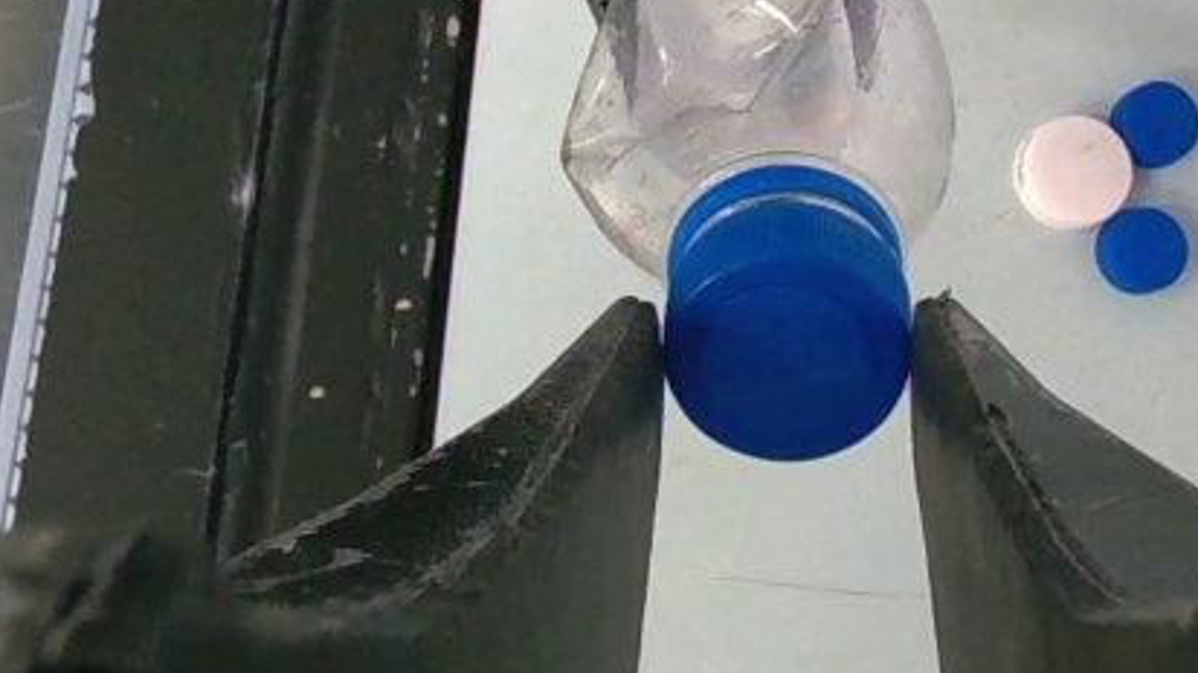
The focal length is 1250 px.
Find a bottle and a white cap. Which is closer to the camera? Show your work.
Bottle: at (764, 102), depth ≈ 17.8 cm
White cap: at (1071, 155), depth ≈ 43.6 cm
Comparison: 17.8 < 43.6
Answer: bottle
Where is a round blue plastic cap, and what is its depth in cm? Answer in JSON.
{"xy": [1158, 117], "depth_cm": 44.1}
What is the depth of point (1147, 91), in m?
0.44
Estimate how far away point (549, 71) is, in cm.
43.2
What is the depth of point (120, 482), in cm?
38.9
